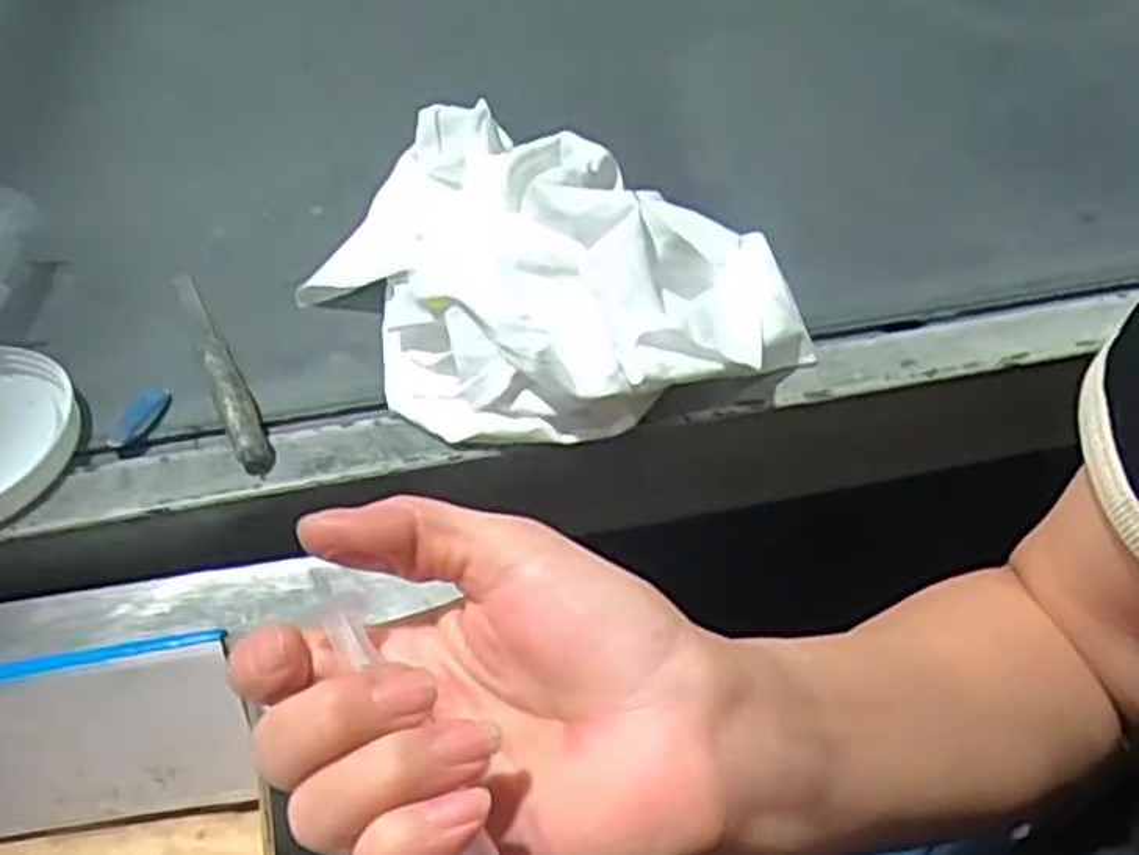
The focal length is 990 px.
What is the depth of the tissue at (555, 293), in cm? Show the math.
Endpoints: (297, 290), (793, 293)
Physical size: about 26.5 cm
Apparent size = sqrt((793 - 297)^2 + (293 - 290)^2) = 496 px
Distance from the camera = focal length * physical size / apparent size = 990 * 26.5 / 496 = 52.9 cm
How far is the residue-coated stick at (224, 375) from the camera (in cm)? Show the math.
Endpoints: (183, 274), (263, 475)
Physical size: about 11.4 cm
Apparent size = sqrt((263 - 183)^2 + (475 - 274)^2) = 216 px
Distance from the camera = focal length * physical size / apparent size = 990 * 11.4 / 216 = 52.2 cm
